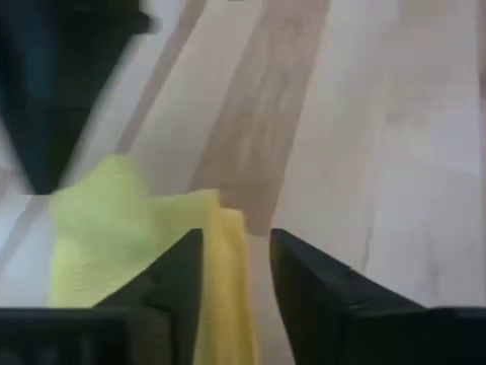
Q: how far is the towel seen at (x=229, y=295) off the gripper line vertically in the hand cam
Tell me briefly.
A: About 37 millimeters down.
Q: In image terms, is the small peak seen at (x=117, y=177) left of the end effector?
A: yes
Q: Would a 43 millimeters advance of the TCP along its approach vector fall short of the towel seen at (x=229, y=295)?
A: no
Q: how far forward along the gripper's axis is the small peak seen at (x=117, y=177) relative to the finger tips
Tell me briefly.
A: 73 millimeters.
